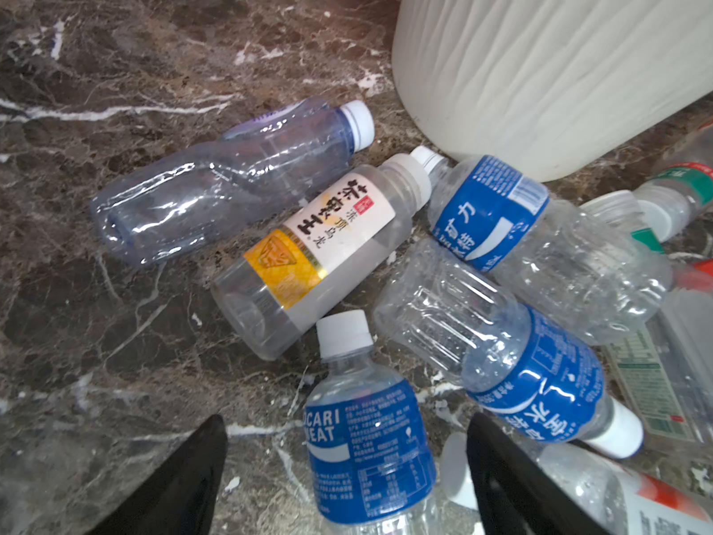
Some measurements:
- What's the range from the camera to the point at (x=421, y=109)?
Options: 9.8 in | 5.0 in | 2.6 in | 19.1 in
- 9.8 in
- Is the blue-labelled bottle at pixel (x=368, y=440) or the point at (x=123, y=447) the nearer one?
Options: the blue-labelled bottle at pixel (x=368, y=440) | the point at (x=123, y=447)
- the blue-labelled bottle at pixel (x=368, y=440)
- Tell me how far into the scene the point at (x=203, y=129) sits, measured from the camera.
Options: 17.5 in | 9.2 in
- 9.2 in
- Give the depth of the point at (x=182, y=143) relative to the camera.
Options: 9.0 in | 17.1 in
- 9.0 in
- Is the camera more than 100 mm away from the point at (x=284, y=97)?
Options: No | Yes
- Yes
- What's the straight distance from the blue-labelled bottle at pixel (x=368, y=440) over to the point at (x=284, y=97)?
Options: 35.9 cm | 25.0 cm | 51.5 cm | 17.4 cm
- 25.0 cm
